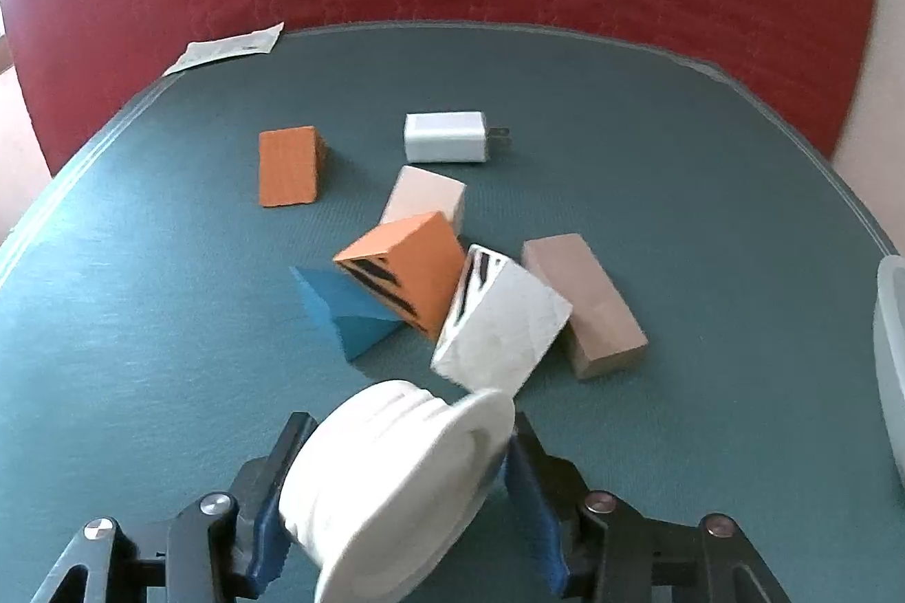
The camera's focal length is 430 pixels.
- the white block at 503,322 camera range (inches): 5.2
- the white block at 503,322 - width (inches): 1.4
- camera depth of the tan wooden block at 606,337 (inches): 5.4
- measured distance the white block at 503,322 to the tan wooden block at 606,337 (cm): 4.1
